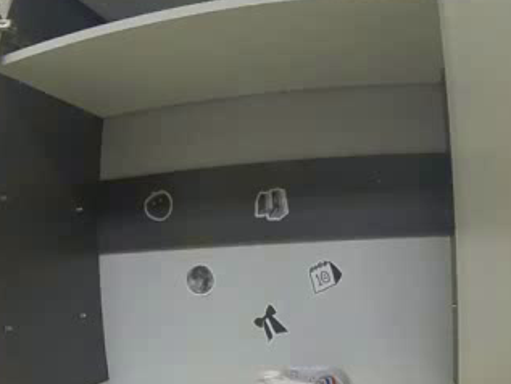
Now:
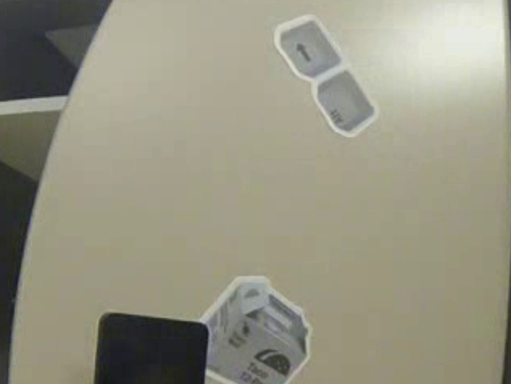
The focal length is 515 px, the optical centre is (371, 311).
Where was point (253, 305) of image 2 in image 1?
moved
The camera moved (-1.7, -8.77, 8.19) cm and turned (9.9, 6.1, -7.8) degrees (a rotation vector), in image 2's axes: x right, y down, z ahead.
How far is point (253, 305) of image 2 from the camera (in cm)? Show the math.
In image 1: it moved, so can't triangulate
Depth by eye ≈ 24.3 cm
